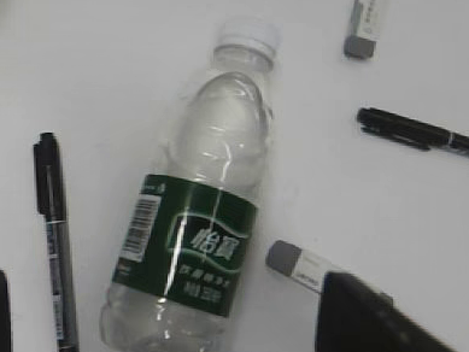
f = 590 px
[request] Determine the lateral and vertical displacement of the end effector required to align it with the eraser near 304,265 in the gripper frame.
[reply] right by 7.6 cm, then down by 8.7 cm
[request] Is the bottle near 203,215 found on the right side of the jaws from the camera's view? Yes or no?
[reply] yes
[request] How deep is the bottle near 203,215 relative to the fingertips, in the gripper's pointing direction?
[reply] approximately 13.7 cm
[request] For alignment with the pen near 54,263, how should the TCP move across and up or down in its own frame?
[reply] left by 5.2 cm, then down by 8.5 cm
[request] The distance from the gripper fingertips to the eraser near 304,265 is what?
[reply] approximately 20.2 cm
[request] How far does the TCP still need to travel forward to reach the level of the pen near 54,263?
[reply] approximately 16.5 cm
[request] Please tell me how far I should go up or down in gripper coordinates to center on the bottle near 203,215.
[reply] down by 4.3 cm
